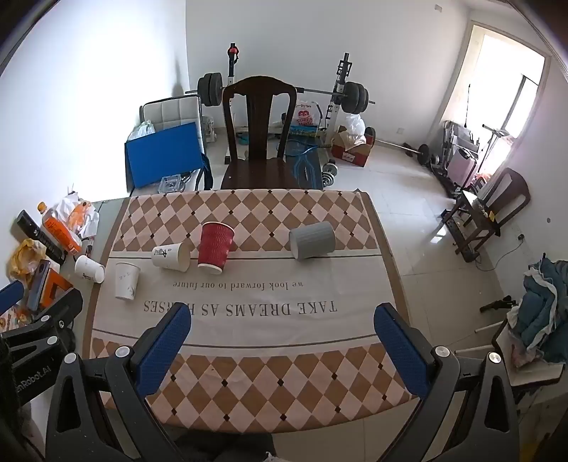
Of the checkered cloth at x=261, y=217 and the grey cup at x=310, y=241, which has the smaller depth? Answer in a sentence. It looks like the grey cup is nearer.
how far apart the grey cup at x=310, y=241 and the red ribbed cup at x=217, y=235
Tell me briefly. Around 22.6 centimetres.
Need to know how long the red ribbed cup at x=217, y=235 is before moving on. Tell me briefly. Probably 12.2 centimetres.
